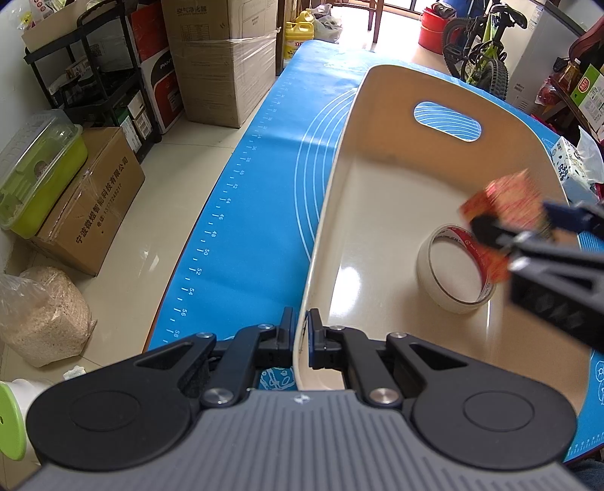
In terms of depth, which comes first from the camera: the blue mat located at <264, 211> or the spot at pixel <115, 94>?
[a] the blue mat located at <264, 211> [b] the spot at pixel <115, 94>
[a]
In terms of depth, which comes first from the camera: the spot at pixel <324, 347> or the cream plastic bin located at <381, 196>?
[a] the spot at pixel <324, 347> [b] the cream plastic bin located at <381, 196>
[a]
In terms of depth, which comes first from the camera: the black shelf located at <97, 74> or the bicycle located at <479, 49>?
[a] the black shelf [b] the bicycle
[a]
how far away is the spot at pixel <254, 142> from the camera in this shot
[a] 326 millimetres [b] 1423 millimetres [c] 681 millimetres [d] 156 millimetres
[a]
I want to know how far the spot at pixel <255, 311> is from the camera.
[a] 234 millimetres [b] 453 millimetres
[a]
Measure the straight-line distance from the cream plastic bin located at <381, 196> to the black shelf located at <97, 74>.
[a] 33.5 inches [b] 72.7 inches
[a]
